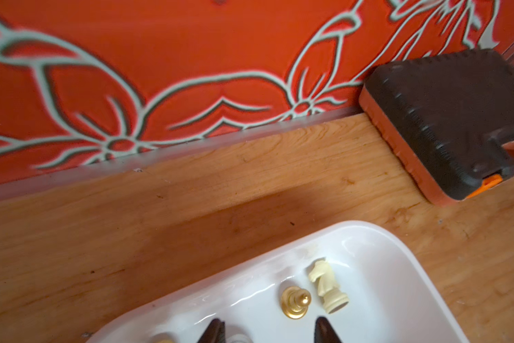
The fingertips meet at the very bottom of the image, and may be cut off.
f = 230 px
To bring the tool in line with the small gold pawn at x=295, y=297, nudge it right.
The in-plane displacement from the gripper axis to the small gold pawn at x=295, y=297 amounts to 21 mm right and 57 mm down.
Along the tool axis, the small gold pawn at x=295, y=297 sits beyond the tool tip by 66 mm.
